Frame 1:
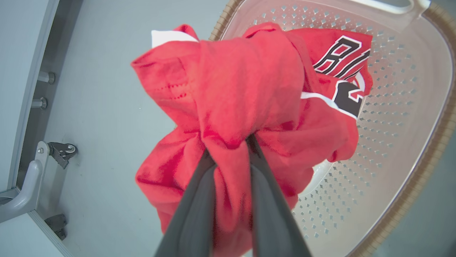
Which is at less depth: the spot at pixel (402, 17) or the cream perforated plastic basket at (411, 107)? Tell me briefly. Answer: The spot at pixel (402, 17).
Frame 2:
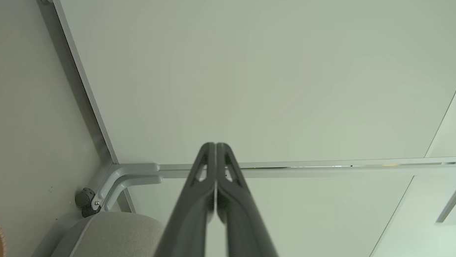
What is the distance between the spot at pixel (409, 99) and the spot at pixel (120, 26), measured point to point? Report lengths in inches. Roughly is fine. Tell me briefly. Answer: Approximately 34 inches.
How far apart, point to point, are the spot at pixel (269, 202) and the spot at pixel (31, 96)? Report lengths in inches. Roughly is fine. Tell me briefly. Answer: Just about 35 inches.
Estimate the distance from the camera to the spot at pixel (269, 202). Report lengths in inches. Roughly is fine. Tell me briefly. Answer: Depth: 40 inches.
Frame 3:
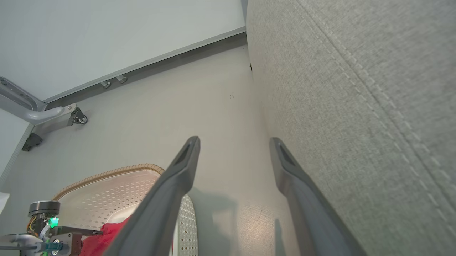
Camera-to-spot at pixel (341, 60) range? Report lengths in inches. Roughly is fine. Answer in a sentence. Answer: Its depth is about 5 inches.
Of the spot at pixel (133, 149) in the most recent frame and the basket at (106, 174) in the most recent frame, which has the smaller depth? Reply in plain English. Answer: The basket at (106, 174) in the most recent frame, I think.
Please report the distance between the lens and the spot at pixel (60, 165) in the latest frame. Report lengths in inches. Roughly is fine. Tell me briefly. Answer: About 24 inches.
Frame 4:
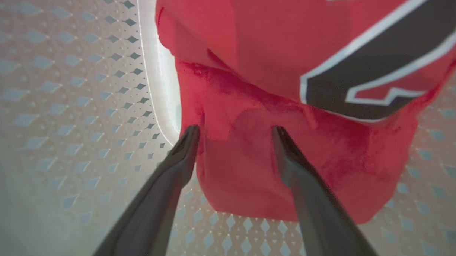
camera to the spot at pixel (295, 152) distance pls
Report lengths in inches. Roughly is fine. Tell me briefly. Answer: 3 inches from the camera.
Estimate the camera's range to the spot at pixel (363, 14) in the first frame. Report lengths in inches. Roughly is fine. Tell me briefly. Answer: Somewhere near 7 inches.
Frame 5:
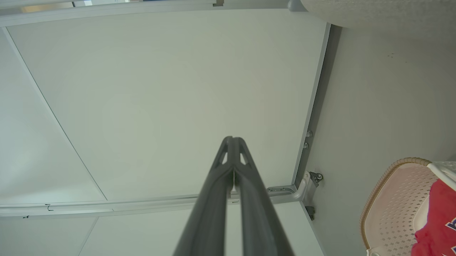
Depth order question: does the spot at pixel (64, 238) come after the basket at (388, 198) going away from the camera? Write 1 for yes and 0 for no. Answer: 1
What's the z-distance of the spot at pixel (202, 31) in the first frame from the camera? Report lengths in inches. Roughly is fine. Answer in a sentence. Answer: I'd estimate 15 inches.
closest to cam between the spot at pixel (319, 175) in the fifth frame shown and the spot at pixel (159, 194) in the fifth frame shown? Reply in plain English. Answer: Going with the spot at pixel (319, 175) in the fifth frame shown.
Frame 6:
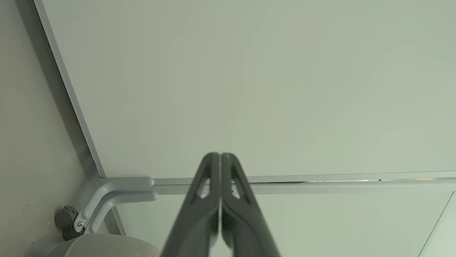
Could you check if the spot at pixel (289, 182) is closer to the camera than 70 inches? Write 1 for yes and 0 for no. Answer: 1
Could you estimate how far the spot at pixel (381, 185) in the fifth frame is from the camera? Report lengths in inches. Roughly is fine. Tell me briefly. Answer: Depth: 15 inches.
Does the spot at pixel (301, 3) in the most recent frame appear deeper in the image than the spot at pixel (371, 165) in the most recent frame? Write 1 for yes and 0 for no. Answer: 0
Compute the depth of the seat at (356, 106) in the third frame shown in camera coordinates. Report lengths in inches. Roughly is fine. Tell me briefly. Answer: Approximately 4 inches.
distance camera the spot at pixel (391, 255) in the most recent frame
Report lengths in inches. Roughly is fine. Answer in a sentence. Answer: I'd say 42 inches.
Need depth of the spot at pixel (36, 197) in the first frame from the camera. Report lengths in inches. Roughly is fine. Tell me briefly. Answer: Close to 18 inches.
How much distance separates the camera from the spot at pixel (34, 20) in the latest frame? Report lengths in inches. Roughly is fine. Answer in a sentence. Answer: I'd estimate 29 inches.
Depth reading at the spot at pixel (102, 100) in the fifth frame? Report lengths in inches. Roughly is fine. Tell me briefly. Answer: 29 inches from the camera.
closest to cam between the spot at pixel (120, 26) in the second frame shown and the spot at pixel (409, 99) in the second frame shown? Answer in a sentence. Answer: The spot at pixel (120, 26) in the second frame shown is closer to the camera.
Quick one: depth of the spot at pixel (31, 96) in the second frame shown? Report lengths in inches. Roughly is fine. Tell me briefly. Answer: About 23 inches from the camera.
